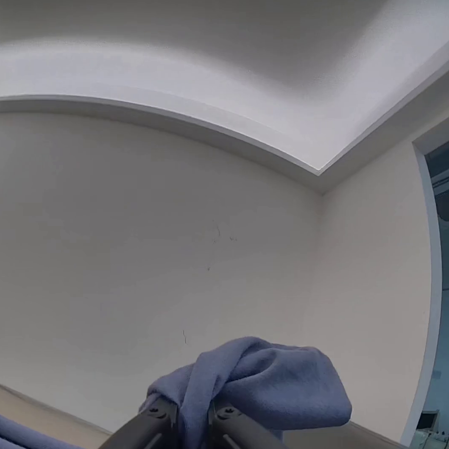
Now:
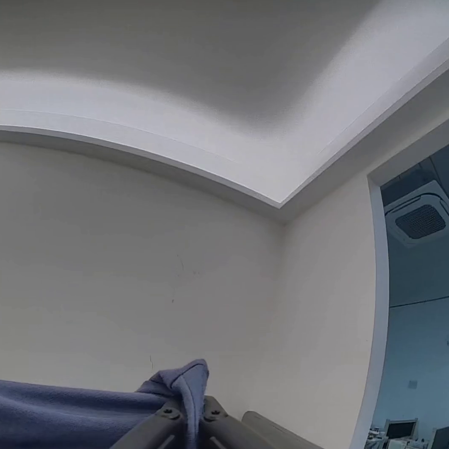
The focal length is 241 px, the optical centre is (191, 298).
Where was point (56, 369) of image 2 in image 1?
[78, 344]
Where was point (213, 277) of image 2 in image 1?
[250, 246]
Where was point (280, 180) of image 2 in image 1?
[318, 147]
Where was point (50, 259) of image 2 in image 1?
[72, 225]
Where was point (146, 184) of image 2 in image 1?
[176, 147]
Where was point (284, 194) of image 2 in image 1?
[324, 161]
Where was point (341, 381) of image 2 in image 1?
[395, 359]
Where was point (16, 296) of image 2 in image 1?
[34, 266]
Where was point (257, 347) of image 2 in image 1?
[296, 322]
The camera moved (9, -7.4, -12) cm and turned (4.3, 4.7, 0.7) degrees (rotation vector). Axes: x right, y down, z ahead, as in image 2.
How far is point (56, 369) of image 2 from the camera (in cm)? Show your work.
In image 1: (78, 344)
Lens distortion: too large to triangulate
Estimated depth ≈ 122.6 cm
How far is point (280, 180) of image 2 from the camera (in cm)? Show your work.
In image 1: (318, 147)
Lens distortion: too large to triangulate
Estimated depth ≈ 169.9 cm
